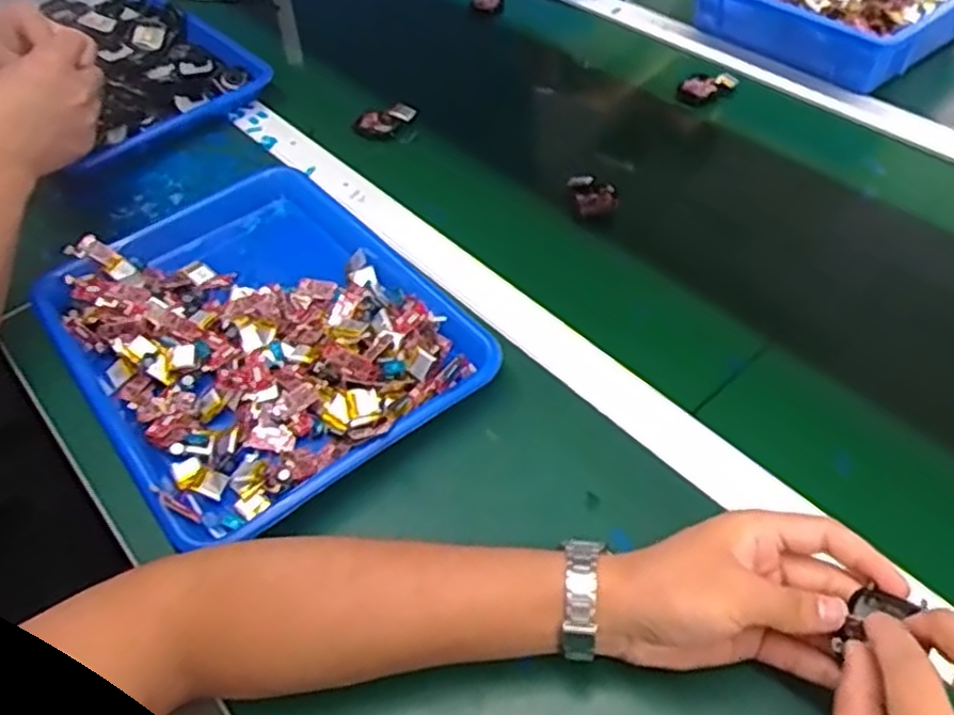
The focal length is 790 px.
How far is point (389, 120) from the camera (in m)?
0.80
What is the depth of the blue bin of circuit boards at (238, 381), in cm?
61.3
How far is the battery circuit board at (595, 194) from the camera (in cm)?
70.8
